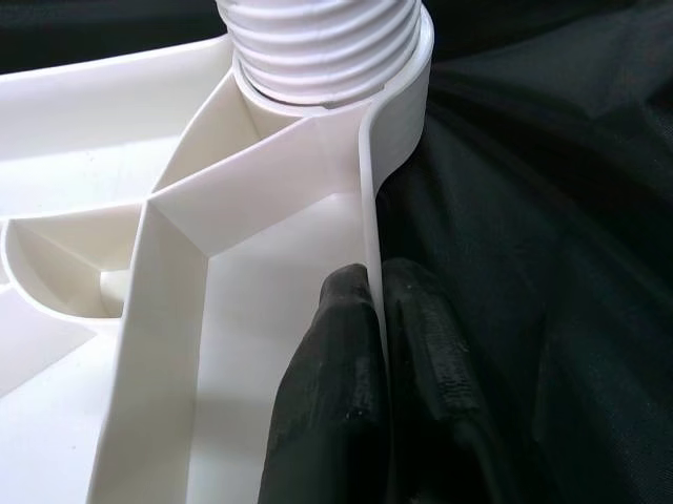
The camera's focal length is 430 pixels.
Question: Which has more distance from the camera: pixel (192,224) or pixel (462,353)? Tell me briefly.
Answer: It would be pixel (192,224).

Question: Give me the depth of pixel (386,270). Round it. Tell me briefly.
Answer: Around 9 cm.

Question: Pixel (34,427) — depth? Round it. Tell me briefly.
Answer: Close to 14 cm.

